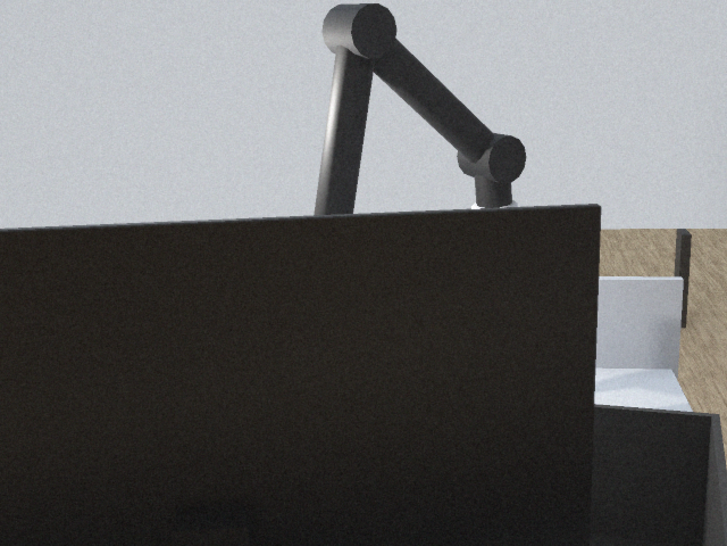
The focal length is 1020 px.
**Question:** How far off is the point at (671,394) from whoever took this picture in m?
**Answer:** 1.67

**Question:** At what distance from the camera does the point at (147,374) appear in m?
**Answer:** 0.73

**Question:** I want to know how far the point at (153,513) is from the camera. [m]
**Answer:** 0.75

